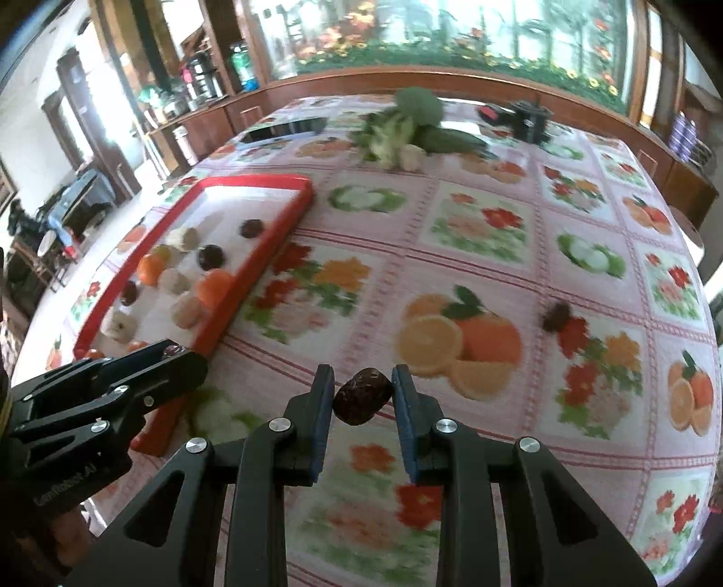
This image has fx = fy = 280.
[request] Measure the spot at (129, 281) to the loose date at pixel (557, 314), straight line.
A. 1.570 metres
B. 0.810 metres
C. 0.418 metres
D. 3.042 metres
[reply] C
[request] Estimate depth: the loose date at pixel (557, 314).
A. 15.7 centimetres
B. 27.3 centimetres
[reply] A
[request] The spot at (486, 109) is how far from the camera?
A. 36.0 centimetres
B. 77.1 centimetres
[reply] A
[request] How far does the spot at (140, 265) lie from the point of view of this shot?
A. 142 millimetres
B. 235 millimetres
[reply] B
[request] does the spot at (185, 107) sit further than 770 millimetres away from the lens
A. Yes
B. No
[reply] A
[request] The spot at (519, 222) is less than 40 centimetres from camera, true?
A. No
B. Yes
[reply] B
